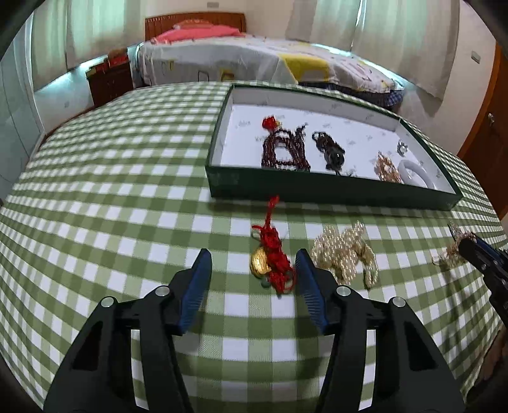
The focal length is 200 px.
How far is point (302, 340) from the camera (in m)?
0.094
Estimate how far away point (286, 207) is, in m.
0.159
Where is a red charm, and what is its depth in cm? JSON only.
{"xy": [283, 275], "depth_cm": 11.6}
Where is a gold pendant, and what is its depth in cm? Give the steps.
Location: (260, 267)
Edge pixels: (254, 251), (263, 275)
Size in pixels = √((263 − 254)² + (275 − 251)²) = 26 px
Physical size ≈ 1.7 cm
Distance from the camera = focal length × physical size / size in pixels = 200 × 1.7 / 26 = 13.1 cm
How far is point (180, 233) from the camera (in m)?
0.136
